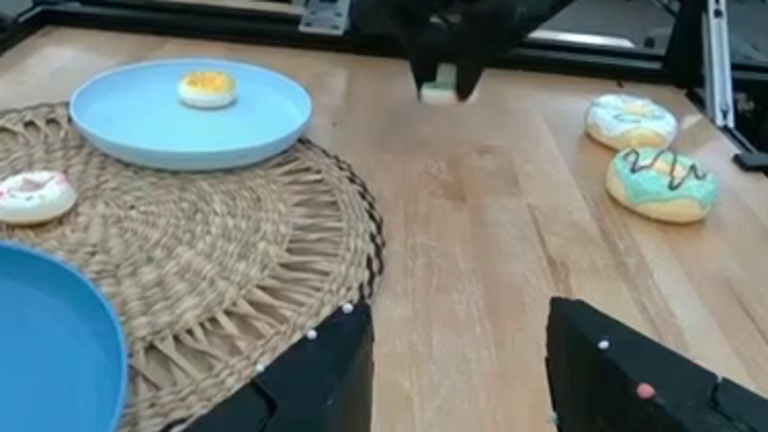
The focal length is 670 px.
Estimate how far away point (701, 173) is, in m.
0.50
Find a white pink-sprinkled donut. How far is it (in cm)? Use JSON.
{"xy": [33, 195], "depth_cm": 39.9}
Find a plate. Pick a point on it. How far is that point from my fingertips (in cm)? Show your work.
Where the fingertips would meet: pixel (453, 317), depth ≈ 11.0 cm
Plate: pixel (134, 121), depth ≈ 52.0 cm
Ahead = object depth − fingertip depth = 52.0 − 11.0 = 41.0 cm
Right of the fingertips ≈ -21.3 cm
Down from the fingertips ≈ -8.2 cm
Total distance = √(ahead² + right² + down²) = √(41.0² + (-21.3)² + (-8.2)²) = 46.9 cm
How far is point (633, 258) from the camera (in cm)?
44.6
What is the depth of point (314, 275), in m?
0.39
